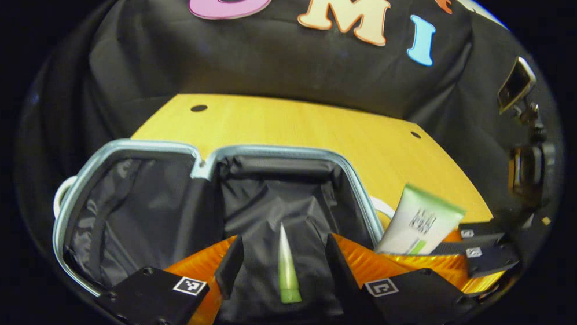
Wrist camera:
1. Depth of the spot at pixel (294, 77) from the viewer?
559 mm
2. Distance of the spot at pixel (417, 88) relative to the spot at pixel (410, 132)?
229 mm
3. Need to know the nearer one: the spot at pixel (195, 203) or the spot at pixel (417, 88).
the spot at pixel (195, 203)
